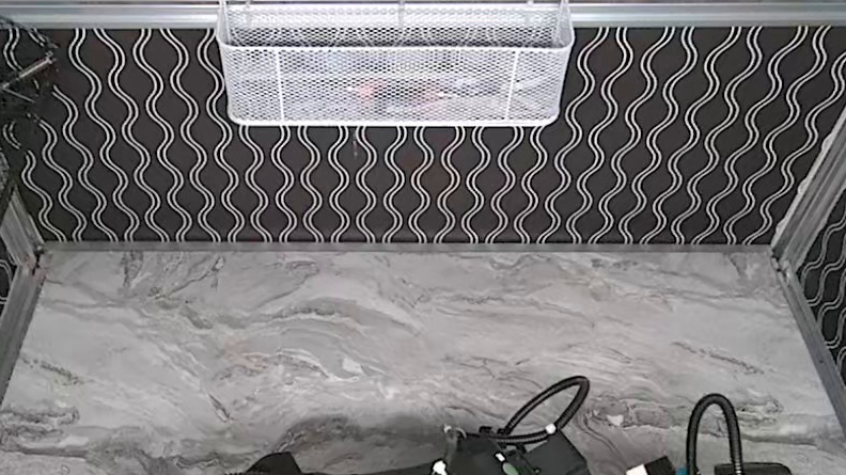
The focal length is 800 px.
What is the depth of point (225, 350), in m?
1.101
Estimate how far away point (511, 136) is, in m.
1.117
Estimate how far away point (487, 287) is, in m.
1.185
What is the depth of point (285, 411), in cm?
103.8
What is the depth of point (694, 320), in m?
1.148
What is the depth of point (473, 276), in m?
1.196
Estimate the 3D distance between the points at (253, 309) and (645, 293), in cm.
57.5
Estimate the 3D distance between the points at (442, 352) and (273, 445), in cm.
26.7
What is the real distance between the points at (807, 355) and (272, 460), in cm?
86.8
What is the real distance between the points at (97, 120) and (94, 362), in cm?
33.2
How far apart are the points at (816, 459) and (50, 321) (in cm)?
104.0
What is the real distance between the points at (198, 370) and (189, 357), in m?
0.029
